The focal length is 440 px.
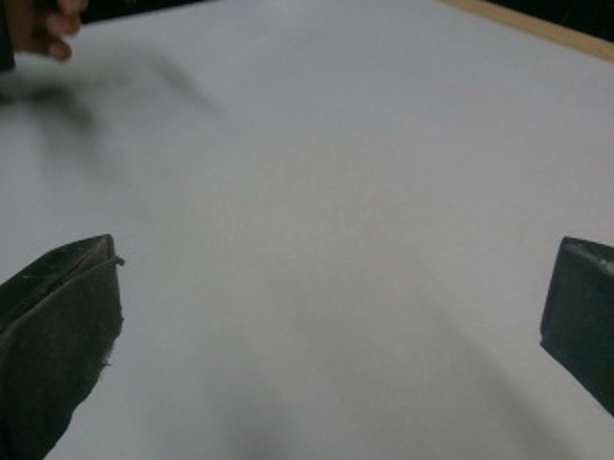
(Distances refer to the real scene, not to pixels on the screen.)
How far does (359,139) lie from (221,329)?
17.5cm

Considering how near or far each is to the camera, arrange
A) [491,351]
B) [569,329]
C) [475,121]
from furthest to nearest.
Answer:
1. [475,121]
2. [491,351]
3. [569,329]

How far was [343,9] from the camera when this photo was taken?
0.499 meters

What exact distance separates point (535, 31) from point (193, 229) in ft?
1.519

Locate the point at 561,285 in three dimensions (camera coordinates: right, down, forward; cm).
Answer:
(4.9, 1.1, 8.7)

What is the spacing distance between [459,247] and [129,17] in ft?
1.533

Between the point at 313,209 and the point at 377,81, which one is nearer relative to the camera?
the point at 313,209

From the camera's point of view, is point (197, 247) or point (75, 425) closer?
point (75, 425)

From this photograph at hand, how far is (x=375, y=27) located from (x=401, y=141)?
213mm

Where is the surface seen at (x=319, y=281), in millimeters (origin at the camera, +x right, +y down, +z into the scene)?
(6, 26, 221)

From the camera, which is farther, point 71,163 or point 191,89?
point 191,89

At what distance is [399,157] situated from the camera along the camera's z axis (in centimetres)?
29.6

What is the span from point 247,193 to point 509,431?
0.182 meters

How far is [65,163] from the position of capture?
0.952 ft

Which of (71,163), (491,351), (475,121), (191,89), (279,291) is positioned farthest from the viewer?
(191,89)

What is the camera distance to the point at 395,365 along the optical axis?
0.619 ft

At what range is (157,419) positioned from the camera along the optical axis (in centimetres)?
17.1

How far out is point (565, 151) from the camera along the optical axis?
0.301 metres

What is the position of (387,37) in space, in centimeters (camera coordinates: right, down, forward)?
(8.0, -19.4, 43.9)

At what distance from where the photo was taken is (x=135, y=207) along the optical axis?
0.853ft

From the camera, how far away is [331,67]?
0.392 m

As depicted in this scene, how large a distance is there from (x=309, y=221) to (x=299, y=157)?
0.207ft

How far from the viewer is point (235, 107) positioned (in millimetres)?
344
